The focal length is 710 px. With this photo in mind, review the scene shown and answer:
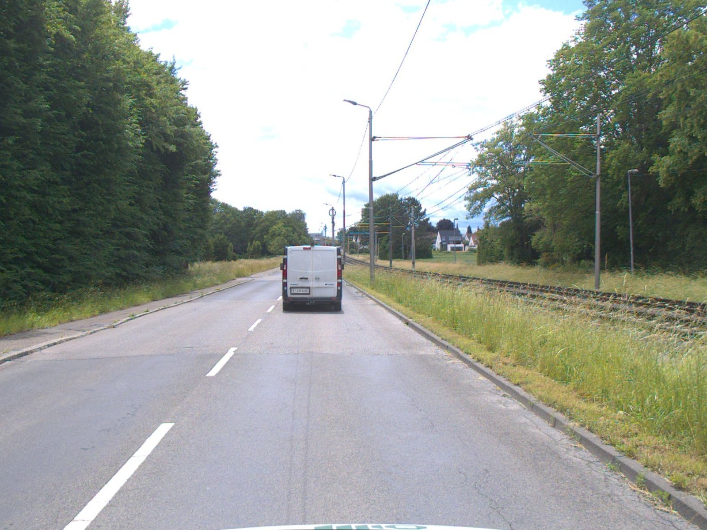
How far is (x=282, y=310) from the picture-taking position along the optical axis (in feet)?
69.9

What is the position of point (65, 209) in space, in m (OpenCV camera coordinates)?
(-10.47, -1.93, 25.67)

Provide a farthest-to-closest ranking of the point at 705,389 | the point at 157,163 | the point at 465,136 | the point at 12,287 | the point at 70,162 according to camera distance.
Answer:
the point at 157,163 → the point at 465,136 → the point at 70,162 → the point at 12,287 → the point at 705,389

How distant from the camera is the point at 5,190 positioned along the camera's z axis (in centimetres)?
2035

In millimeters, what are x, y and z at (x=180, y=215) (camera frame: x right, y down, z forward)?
(-10442, -2836, 42743)

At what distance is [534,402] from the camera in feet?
25.4

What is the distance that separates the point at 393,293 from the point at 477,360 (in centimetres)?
1635

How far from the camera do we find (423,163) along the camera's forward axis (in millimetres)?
35393

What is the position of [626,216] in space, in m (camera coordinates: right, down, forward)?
(17.31, -2.92, 45.69)

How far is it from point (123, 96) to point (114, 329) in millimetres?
12982

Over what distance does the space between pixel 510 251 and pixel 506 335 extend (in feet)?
226

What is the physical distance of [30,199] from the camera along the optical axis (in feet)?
71.0

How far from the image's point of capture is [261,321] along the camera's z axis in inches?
674

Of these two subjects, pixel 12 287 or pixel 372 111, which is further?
pixel 372 111

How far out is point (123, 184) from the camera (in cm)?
2960

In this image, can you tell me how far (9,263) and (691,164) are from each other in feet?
105

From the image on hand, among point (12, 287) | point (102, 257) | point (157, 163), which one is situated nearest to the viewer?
point (12, 287)

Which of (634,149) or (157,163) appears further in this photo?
(634,149)

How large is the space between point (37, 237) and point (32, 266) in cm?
109

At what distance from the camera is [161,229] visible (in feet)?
127

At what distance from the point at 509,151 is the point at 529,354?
70.9 metres

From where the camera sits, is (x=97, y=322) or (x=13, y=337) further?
(x=97, y=322)

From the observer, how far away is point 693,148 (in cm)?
3426
